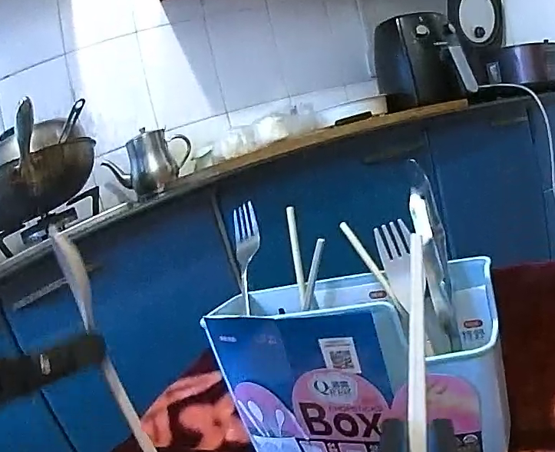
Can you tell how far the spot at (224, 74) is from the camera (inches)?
50.5
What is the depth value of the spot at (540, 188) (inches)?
44.0
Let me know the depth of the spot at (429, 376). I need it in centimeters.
23.5
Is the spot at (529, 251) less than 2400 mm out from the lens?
Yes.
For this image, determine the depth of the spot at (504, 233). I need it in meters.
1.059
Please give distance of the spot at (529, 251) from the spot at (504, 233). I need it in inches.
4.8
